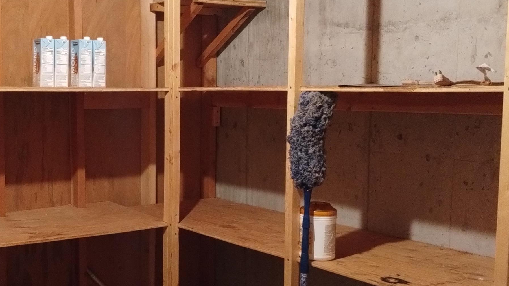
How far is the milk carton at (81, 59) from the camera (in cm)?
294.2
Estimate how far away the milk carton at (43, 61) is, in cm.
285.4
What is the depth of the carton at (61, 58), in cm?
288.5
